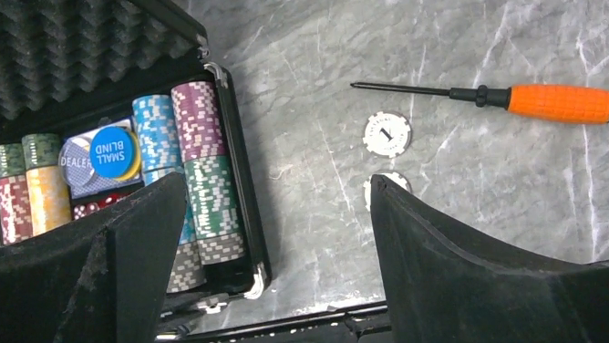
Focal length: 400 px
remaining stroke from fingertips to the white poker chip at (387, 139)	0.129 m
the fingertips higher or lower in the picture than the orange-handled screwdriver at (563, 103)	Lower
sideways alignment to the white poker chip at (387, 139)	0.086 m right
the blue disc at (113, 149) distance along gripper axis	0.149 m
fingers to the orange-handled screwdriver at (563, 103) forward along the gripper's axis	0.112 m
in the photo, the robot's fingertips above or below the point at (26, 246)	Above
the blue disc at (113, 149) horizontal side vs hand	Left
